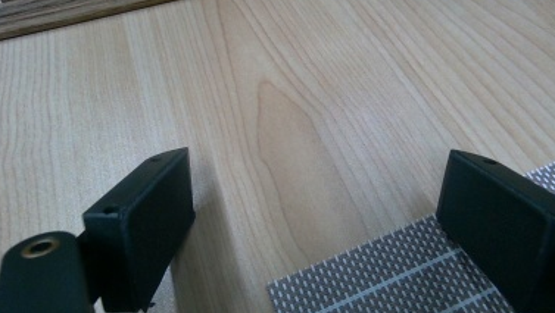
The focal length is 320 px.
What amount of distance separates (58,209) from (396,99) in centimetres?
12.7

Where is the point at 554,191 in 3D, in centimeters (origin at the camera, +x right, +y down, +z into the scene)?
(9.2, 1.2, 10.4)

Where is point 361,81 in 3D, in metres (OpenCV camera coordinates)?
(0.034, -0.030, 0.128)

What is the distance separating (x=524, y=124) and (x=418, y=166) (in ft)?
0.154

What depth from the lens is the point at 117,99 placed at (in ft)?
0.415

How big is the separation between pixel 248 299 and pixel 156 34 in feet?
0.385

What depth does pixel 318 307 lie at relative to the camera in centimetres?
9.0

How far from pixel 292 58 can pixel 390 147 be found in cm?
5.6

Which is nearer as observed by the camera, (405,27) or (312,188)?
(312,188)

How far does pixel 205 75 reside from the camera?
13.1 cm

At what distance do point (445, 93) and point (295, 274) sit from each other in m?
0.091

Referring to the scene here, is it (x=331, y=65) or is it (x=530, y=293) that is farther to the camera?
(x=331, y=65)

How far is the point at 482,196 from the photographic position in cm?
7.2

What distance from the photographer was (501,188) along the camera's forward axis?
2.63 inches

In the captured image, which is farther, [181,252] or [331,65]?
[331,65]

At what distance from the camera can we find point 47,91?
129mm

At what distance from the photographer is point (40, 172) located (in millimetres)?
112

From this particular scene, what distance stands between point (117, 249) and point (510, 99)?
0.468ft

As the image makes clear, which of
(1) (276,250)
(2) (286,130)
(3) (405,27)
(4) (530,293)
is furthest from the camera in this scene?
(3) (405,27)

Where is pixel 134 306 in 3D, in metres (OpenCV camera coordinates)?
(-0.030, 0.031, 0.067)

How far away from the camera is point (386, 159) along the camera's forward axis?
0.112 metres

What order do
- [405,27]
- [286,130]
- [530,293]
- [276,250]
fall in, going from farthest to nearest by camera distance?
[405,27]
[286,130]
[276,250]
[530,293]

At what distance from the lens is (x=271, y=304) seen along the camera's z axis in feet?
0.299
